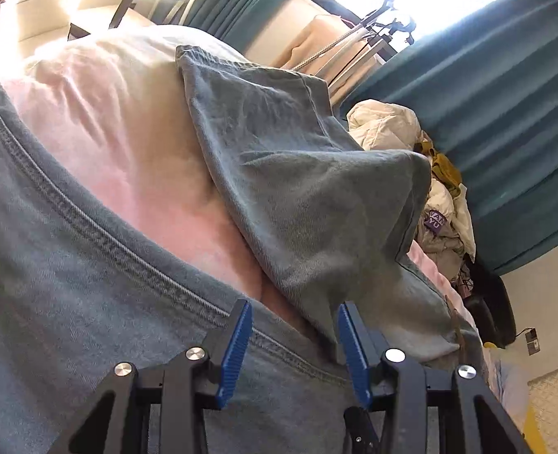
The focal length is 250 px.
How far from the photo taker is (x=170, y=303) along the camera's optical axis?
119mm

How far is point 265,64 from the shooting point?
122.2 cm

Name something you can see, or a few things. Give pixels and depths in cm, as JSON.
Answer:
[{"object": "pink bed sheet", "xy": [121, 138], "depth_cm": 16.5}]

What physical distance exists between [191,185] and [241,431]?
179mm

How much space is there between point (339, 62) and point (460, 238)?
39.25 inches

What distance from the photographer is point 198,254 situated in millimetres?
164

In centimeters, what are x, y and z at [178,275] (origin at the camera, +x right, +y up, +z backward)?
(-5.6, -2.6, -12.9)

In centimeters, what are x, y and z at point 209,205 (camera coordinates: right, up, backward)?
(-5.4, 1.7, -19.1)

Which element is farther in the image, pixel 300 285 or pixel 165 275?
pixel 300 285

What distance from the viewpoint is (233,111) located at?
0.23 meters

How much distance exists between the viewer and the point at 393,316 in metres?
0.25

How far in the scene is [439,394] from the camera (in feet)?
0.18

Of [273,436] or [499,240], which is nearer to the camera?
[273,436]

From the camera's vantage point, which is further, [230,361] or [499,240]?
[499,240]

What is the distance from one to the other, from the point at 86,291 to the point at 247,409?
0.11m

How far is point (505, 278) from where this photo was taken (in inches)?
52.60

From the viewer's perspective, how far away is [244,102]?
24.1cm

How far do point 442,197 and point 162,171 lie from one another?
99.2 centimetres
